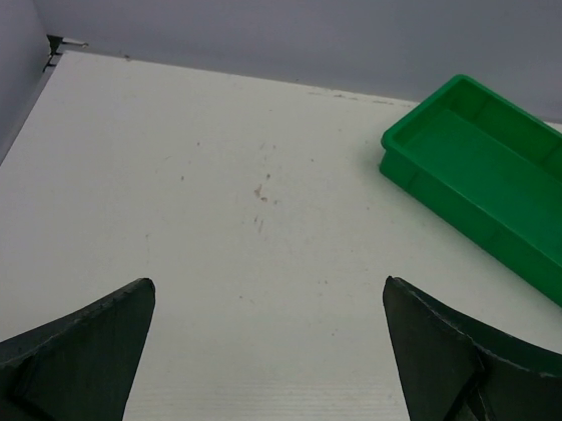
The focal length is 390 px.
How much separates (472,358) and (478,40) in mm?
666

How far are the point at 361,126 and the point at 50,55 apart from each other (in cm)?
50.1

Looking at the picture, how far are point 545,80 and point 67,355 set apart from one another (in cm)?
80.6

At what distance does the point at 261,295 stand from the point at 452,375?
1.080 ft

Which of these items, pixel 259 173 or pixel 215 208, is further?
pixel 259 173

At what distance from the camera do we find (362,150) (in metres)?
0.56

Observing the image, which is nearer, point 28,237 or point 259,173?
point 28,237

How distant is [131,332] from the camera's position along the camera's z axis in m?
0.13

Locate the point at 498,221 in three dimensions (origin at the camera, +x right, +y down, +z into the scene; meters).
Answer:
(0.253, 0.013, 0.442)

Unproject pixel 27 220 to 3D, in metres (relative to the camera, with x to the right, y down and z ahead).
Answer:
(-0.269, 0.011, 0.422)

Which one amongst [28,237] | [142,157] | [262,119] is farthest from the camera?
[262,119]

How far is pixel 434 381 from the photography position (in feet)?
0.33

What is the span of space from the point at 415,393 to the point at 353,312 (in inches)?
11.97

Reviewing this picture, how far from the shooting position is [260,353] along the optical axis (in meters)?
0.37

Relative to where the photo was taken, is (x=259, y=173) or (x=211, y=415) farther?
(x=259, y=173)

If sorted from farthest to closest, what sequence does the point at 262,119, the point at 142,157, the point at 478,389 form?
1. the point at 262,119
2. the point at 142,157
3. the point at 478,389

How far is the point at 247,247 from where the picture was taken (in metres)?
0.44

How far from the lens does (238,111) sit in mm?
575

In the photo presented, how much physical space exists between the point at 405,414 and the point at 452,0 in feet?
1.82

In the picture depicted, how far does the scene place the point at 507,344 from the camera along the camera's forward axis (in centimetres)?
8.4

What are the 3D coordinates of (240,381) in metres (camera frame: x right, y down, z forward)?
(-0.037, 0.157, 0.354)

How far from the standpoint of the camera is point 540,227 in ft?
1.73

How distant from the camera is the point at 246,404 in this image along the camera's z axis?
343 millimetres
